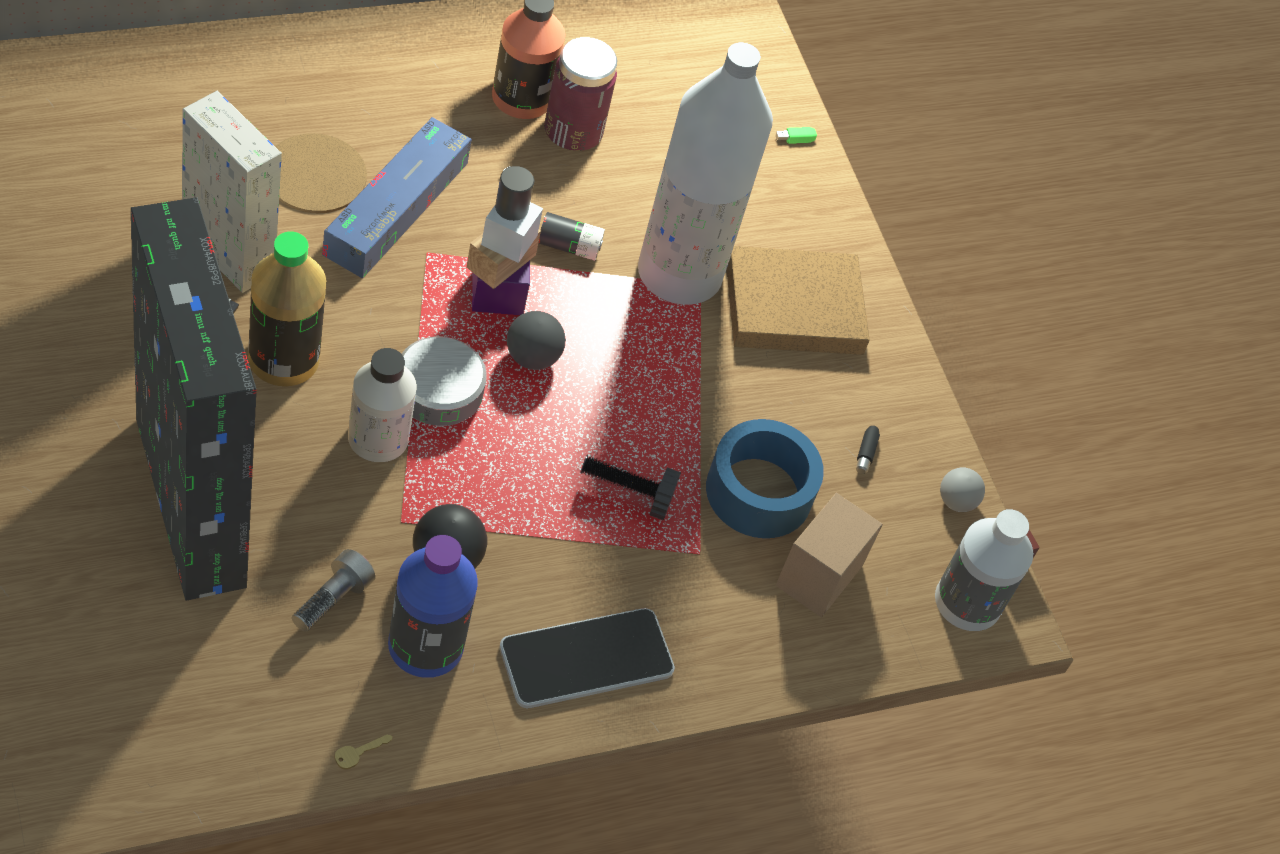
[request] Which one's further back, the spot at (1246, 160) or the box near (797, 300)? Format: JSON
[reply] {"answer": "spot at (1246, 160)"}
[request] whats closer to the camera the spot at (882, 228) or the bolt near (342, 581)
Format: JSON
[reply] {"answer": "bolt near (342, 581)"}
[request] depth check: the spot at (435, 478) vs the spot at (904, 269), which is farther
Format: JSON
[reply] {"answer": "spot at (904, 269)"}
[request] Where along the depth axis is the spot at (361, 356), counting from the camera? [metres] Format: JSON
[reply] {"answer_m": 2.1}
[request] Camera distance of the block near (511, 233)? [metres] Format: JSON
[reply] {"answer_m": 2.1}
